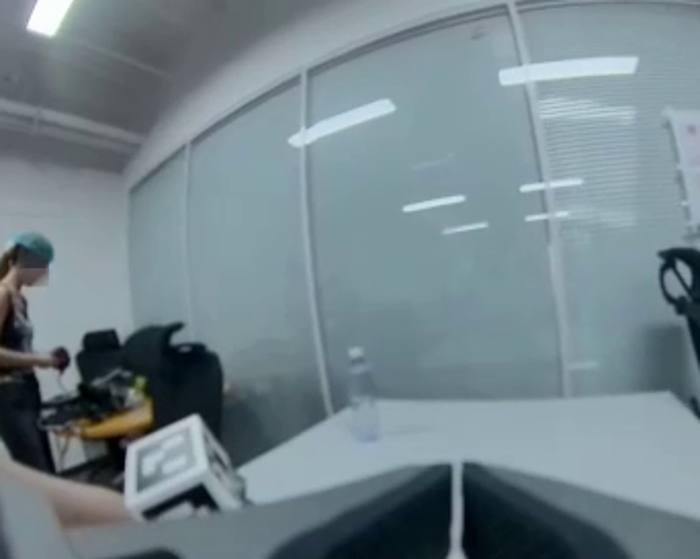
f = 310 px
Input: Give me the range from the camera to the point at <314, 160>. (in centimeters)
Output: roughly 157.3cm
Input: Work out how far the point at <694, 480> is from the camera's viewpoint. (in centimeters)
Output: roughly 20.7cm
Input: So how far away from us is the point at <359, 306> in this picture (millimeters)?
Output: roughly 1393mm
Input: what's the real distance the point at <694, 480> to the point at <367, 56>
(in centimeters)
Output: roughly 195.1cm
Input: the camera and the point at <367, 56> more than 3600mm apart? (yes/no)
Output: no
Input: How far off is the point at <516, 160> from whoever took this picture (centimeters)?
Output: roughly 102.6cm
